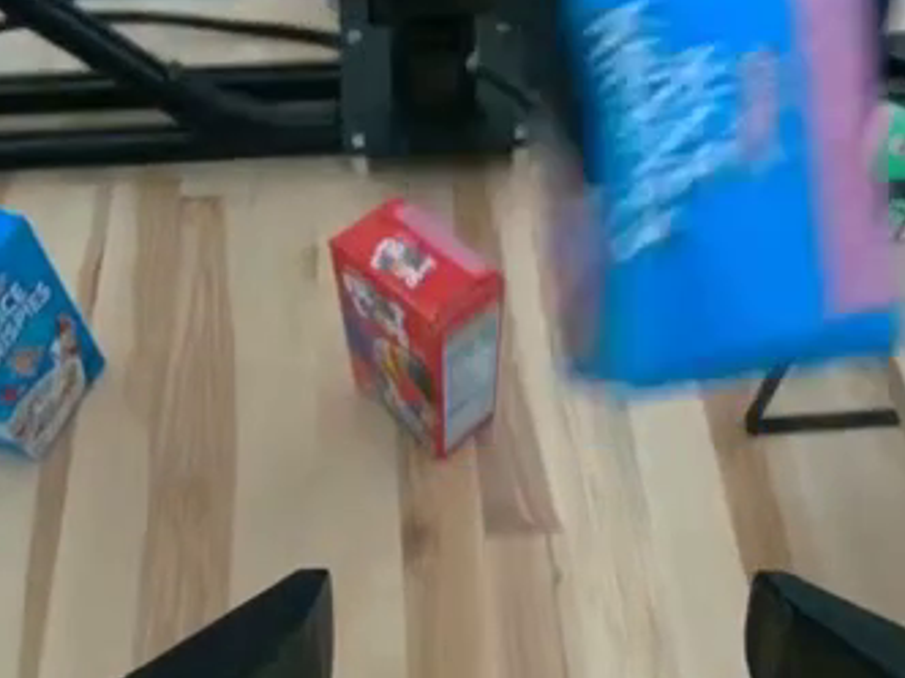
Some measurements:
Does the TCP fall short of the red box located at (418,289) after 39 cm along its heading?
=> no
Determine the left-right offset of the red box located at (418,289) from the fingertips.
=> left: 3.1 cm
